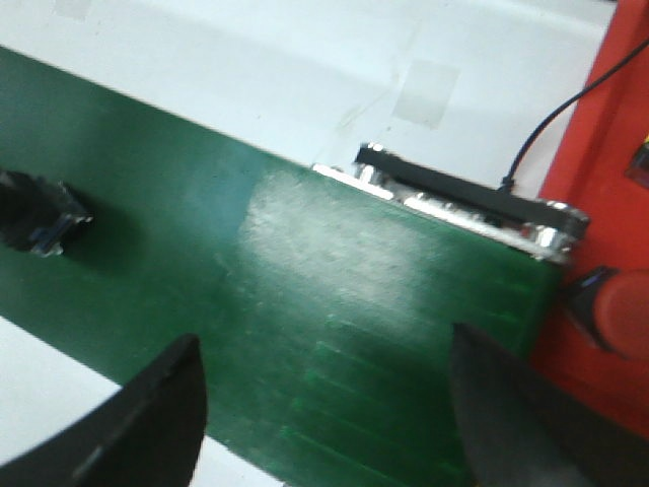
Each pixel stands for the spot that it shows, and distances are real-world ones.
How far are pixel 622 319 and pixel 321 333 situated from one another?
0.423 feet

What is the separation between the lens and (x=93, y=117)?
0.282m

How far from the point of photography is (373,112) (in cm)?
32.0

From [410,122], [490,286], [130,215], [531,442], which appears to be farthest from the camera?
[410,122]

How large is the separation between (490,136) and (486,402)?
238 millimetres

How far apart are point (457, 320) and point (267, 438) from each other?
0.108 meters

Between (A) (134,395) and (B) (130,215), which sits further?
(B) (130,215)

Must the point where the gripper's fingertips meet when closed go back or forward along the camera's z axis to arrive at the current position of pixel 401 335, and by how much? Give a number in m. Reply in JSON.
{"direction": "forward", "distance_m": 0.118}

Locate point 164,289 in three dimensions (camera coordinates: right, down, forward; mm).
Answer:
(-82, 30, 264)

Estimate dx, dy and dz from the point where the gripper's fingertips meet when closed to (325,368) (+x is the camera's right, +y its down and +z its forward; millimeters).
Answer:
(-1, 34, 124)

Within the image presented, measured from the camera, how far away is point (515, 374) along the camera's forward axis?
8.8 cm

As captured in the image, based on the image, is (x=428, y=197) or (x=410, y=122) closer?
(x=428, y=197)

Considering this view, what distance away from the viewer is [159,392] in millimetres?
87

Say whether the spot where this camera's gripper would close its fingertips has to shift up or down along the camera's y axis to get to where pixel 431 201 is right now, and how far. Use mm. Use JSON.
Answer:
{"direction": "up", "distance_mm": 47}

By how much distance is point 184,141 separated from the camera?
268 mm

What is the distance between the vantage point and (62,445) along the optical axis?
0.072 meters

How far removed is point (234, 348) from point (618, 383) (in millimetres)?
204

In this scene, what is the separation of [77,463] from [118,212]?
0.738ft

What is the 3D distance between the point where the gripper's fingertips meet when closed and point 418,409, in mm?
130

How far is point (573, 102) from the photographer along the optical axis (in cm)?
26.5

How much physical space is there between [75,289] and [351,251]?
154 mm

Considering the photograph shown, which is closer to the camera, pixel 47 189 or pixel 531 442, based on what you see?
pixel 531 442

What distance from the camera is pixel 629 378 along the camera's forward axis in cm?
26.8

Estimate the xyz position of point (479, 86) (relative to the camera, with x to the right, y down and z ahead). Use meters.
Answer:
(0.096, -0.089, 0.306)

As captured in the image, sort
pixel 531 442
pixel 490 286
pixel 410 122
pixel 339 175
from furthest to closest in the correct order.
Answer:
pixel 410 122
pixel 339 175
pixel 490 286
pixel 531 442

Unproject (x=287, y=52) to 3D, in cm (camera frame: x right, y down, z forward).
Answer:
(-2.3, -12.1, 33.7)

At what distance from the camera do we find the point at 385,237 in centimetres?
23.9
